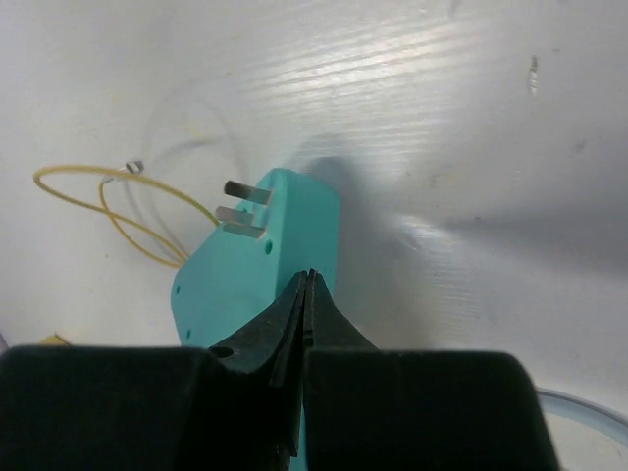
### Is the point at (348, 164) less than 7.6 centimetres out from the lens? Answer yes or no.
no

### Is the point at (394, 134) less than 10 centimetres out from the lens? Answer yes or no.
no

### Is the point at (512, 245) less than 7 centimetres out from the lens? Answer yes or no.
no

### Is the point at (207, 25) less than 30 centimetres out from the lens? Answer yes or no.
yes

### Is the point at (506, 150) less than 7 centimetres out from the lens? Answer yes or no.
no

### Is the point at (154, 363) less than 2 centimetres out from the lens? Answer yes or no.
no

